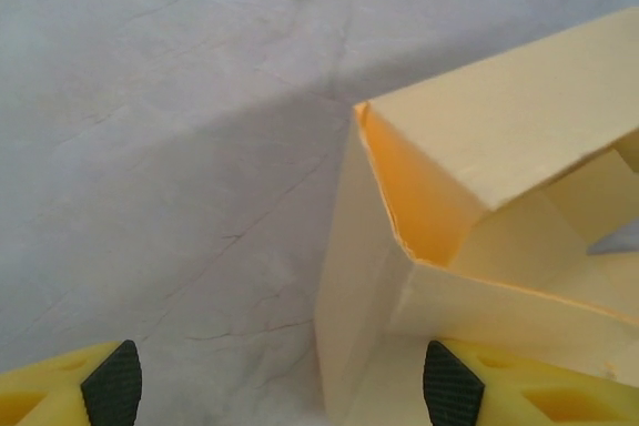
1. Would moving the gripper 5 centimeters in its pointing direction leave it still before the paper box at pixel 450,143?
No.
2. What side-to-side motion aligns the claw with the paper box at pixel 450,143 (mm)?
37 millimeters right.
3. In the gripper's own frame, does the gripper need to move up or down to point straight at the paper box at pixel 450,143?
Up.
